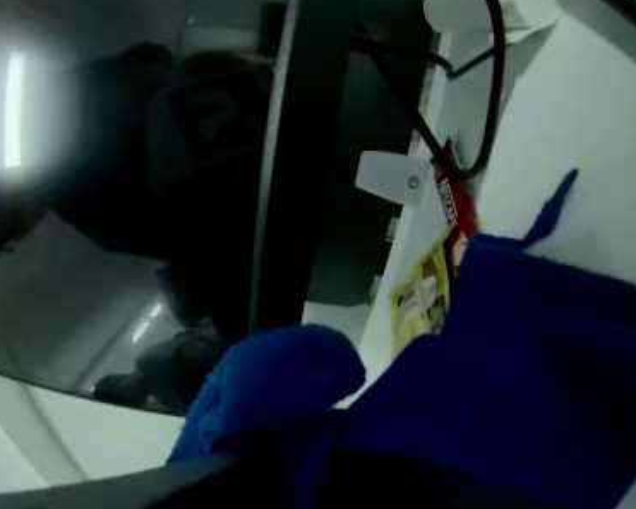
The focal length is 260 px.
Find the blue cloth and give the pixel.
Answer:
[528, 381]

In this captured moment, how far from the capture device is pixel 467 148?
0.576ft

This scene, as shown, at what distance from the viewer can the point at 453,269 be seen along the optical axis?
16.9cm

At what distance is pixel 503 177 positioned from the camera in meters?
0.140

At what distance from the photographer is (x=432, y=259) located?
0.657 feet

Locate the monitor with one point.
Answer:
[67,175]

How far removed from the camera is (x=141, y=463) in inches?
23.33

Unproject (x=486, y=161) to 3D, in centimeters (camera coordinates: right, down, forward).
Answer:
(10.9, -6.6, 15.7)

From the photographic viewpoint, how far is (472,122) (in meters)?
0.172

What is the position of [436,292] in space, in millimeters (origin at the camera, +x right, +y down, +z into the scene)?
(90, 26, 186)

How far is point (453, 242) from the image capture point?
0.175 meters

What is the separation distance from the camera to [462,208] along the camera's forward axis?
170mm
